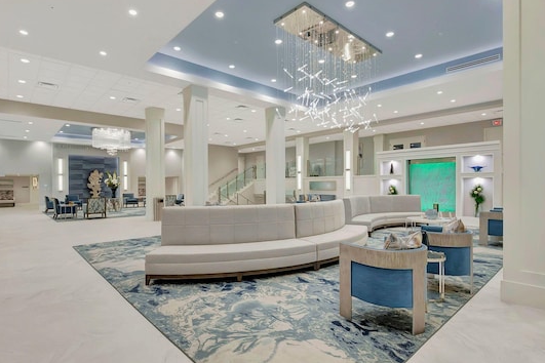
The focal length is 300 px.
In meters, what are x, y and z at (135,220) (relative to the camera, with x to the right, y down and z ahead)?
(-5.03, 1.46, 10.83)

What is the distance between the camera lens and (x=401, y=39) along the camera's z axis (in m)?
7.05

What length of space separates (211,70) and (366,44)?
4.14 m

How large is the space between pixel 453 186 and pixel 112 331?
1258 cm

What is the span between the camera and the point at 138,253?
559 cm

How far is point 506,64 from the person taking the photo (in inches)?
135

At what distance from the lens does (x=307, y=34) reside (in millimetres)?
6461

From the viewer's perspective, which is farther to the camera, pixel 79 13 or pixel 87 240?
pixel 87 240

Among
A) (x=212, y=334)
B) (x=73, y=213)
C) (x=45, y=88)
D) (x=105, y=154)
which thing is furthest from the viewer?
(x=105, y=154)

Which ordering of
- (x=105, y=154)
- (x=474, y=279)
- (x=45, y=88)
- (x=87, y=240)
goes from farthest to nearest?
(x=105, y=154) → (x=45, y=88) → (x=87, y=240) → (x=474, y=279)

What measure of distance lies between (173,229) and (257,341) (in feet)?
7.50

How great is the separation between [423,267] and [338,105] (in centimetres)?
891

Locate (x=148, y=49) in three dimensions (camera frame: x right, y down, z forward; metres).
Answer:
(-2.58, -2.73, 6.23)

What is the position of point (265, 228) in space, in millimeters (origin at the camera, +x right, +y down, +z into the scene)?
(-114, 713, 4554)

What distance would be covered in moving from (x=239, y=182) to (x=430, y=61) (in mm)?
13021

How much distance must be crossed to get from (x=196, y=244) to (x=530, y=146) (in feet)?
13.4

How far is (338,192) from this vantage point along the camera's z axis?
50.3 feet

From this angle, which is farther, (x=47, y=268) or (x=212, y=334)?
(x=47, y=268)

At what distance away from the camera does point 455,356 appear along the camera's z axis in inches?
89.3

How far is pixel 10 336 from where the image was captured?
96.7 inches

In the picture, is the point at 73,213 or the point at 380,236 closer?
the point at 380,236

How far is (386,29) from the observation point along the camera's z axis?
21.5 ft

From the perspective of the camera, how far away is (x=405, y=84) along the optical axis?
9.22 meters
